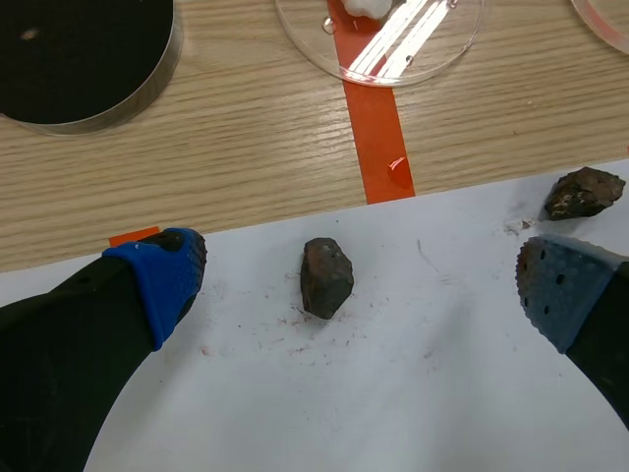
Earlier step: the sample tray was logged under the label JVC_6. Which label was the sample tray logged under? JVC_6
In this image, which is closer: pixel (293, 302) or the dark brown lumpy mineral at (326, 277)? the dark brown lumpy mineral at (326, 277)
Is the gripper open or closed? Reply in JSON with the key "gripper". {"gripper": "open"}
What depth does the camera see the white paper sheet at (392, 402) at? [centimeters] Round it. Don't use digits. fifteen centimetres
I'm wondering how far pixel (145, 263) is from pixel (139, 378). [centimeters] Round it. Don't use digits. eight centimetres
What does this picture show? It shows a gripper's two fingers with blue tips over a work surface where small rocks, paper and round dishes are laid out.
